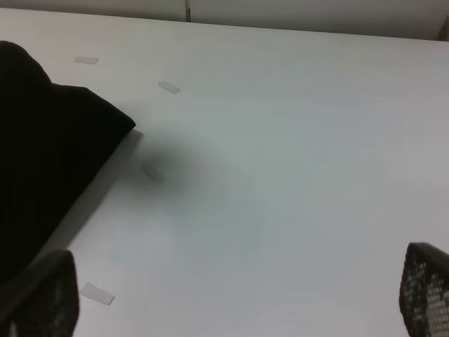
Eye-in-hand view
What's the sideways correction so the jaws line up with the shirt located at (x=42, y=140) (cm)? 16.0 cm left.
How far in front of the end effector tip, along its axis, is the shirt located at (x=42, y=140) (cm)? 27.4 cm.
